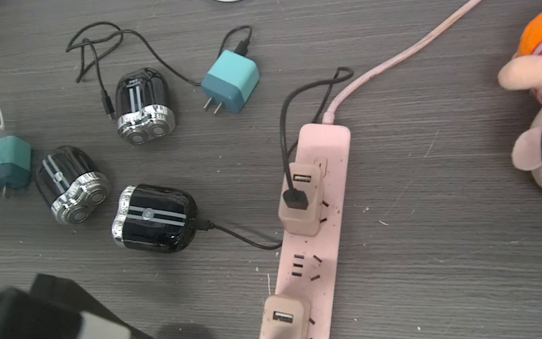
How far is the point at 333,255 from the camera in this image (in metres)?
0.226

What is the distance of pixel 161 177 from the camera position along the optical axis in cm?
31.8

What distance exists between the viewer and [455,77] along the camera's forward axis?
0.946 feet

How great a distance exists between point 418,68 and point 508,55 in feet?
0.260

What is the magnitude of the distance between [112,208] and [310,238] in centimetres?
21.1

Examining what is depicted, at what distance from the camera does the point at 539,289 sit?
21.5 cm

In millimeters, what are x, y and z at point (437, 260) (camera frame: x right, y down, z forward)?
(134, 69, 237)

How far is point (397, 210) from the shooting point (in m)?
0.257

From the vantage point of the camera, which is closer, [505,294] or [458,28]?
[505,294]

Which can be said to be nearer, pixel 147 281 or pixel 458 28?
pixel 147 281

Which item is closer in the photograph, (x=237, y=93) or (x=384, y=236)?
(x=384, y=236)

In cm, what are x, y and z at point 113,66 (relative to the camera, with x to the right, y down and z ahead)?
(-18.8, -11.3, 38.8)

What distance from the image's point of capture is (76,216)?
299 mm

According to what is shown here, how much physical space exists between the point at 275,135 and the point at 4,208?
1.013 feet

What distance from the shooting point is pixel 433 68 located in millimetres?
297

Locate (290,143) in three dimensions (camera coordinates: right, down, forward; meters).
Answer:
(0.020, -0.022, 0.301)

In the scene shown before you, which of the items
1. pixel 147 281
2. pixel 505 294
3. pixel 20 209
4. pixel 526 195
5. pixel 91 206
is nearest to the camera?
pixel 505 294

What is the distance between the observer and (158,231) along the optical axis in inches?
10.41

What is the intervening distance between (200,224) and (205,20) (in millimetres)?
236

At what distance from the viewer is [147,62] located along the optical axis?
0.379 meters

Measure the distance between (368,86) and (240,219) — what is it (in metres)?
0.173

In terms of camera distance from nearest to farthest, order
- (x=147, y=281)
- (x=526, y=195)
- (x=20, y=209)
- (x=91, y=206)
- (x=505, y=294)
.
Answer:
(x=505, y=294)
(x=526, y=195)
(x=147, y=281)
(x=91, y=206)
(x=20, y=209)

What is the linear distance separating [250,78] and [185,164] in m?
0.104
